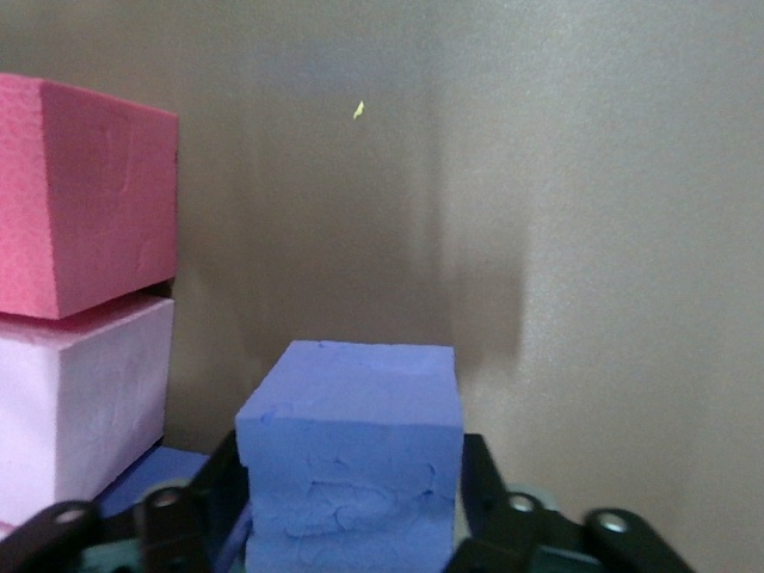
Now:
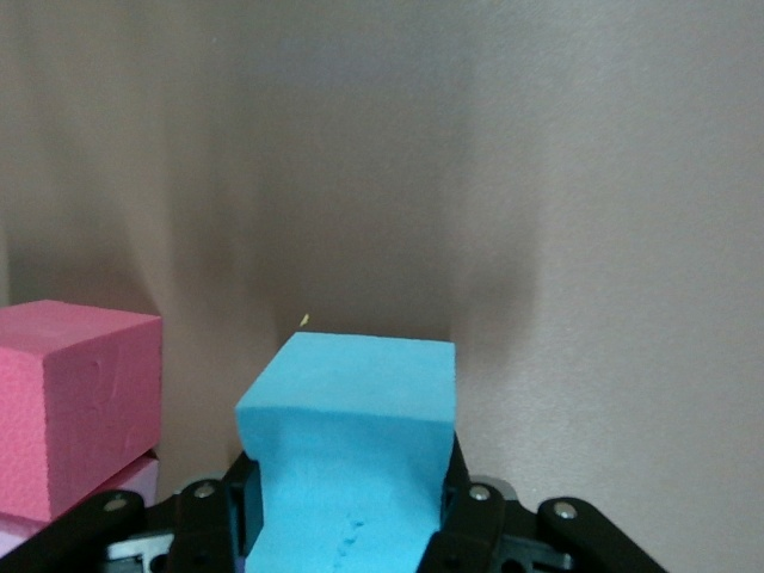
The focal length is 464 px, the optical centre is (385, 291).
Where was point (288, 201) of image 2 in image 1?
out of view
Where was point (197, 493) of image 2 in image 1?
on the gripper
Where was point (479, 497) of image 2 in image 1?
on the gripper
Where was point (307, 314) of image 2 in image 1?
[362, 103]
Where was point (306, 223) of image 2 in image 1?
out of view
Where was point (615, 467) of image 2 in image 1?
[716, 278]
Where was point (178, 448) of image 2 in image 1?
[198, 282]
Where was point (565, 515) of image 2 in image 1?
on the gripper
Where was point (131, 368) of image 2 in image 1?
[145, 162]
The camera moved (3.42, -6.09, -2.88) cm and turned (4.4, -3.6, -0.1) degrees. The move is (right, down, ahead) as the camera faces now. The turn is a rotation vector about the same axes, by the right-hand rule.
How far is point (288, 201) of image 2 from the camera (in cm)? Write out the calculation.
In image 1: out of view, so can't triangulate
Depth ≈ 18.3 cm
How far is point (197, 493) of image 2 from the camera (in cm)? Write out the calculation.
In image 1: it moves with the camera, so can't triangulate
Depth ≈ 11.3 cm
